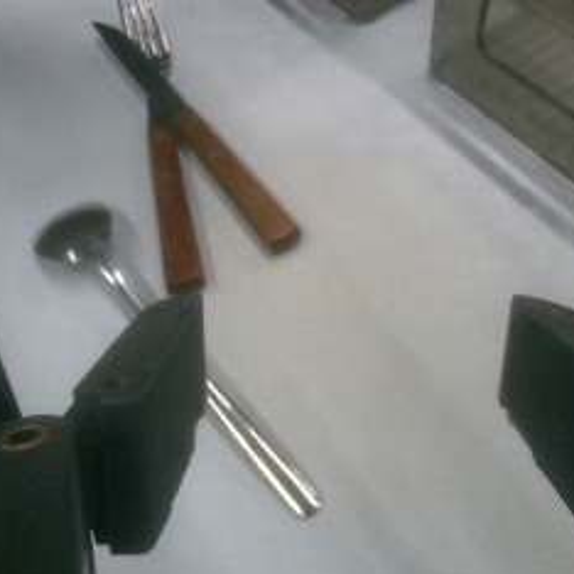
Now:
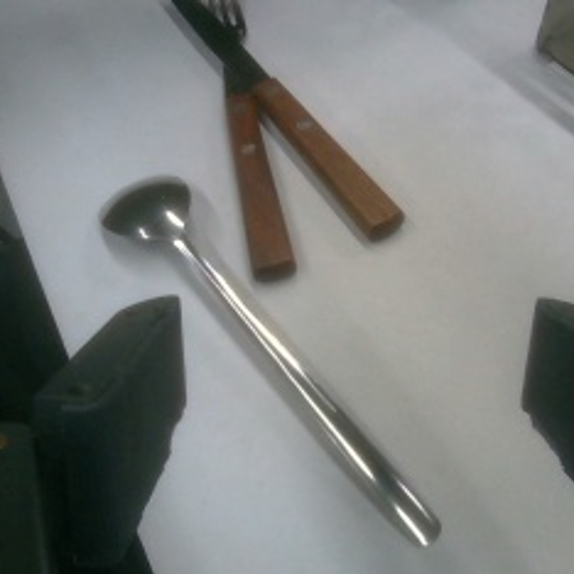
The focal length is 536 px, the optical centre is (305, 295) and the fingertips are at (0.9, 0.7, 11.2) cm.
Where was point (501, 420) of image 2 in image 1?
[380, 409]
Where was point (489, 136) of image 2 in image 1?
[382, 153]
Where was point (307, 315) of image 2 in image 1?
[214, 324]
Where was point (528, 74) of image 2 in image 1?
[422, 95]
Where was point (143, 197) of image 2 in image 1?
[72, 223]
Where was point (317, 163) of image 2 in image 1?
[227, 186]
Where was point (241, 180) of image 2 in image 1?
[160, 203]
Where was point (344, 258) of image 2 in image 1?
[249, 271]
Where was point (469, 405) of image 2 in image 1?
[352, 397]
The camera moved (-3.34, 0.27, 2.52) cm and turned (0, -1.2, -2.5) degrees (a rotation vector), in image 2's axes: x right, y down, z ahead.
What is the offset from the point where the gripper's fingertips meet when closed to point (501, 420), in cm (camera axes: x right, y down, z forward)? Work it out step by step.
In image 1: (380, 409)
Lens distortion: small
Corrected for the turn = (380, 409) rotated by (0, 1.2, 2.5) degrees = (386, 413)
Parallax in x = 386 − 501 = -115 px
Pixels from centre = 386 − 305 = 81 px
Depth = (focal length × move right − pixels from centre × move ahead) ÷ parallax = (536 × (-3.34) − 81 × 2.52) ÷ (-115) = (-1790.24 − 204.12) ÷ (-115) = -1994.36 ÷ (-115) = 17.3 cm
Right of the camera = (x − centre x) × depth ÷ focal length = (501 − 305) × 17.3 ÷ 536 = 6.3 cm
Down from the camera = (y − centre y) × depth ÷ focal length = (420 − 295) × 17.3 ÷ 536 = 4.0 cm
Offset = (right, down, depth) − fingertips = (6.3, 4.0, 17.3) − (0.9, 0.7, 11.2) = (5.4, 3.3, 6.1) cm
Would the fingertips close on that exact spot? no
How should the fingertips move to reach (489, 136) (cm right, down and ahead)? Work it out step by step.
In image 1: (382, 153)
Lens distortion: small
Corrected for the turn = (382, 153) rotated by (0, 1.2, 2.5) degrees = (400, 156)
Parallax in x = 400 − 489 = -89 px
Pixels from centre = 400 − 305 = 95 px
Depth = (focal length × move right − pixels from centre × move ahead) ÷ parallax = (536 × (-3.34) − 95 × 2.52) ÷ (-89) = (-1790.24 − 239.4) ÷ (-89) = -2029.64 ÷ (-89) = 22.8 cm
Right of the camera = (x − centre x) × depth ÷ focal length = (489 − 305) × 22.8 ÷ 536 = 7.8 cm
Down from the camera = (y − centre y) × depth ÷ focal length = (136 − 295) × 22.8 ÷ 536 = -6.8 cm
Offset = (right, down, depth) − fingertips = (7.8, -6.8, 22.8) − (0.9, 0.7, 11.2) = (6.9, -7.5, 11.6) cm
Would the fingertips close on that exact spot? no
